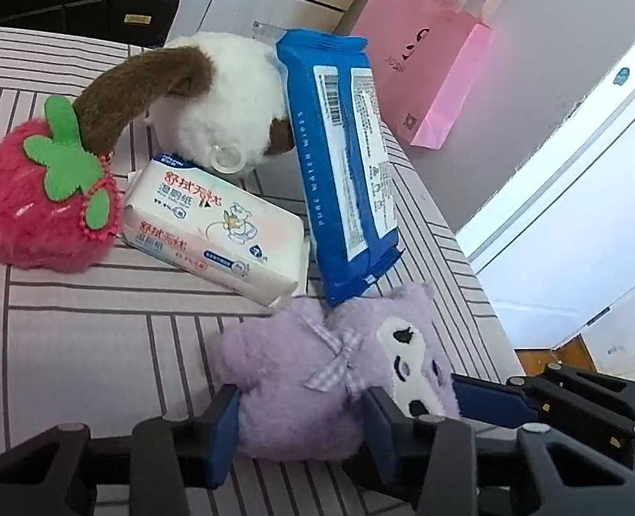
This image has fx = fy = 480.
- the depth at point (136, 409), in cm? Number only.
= 14.9
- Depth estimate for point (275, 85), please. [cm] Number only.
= 20.4
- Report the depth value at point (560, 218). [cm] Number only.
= 87.5
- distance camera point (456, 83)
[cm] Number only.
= 77.5
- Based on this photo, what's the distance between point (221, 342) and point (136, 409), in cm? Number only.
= 3.8
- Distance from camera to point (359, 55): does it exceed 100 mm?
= Yep.
